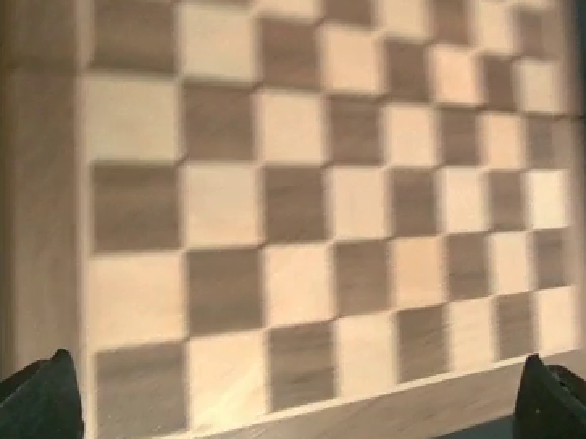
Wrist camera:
- How far should I advance the hand so its fingertips are level with the board at <291, 155>?
- 15.0 centimeters
- Which direction and how far sideways to align the fingertips with the board at <291, 155>?
- left by 0.5 centimeters
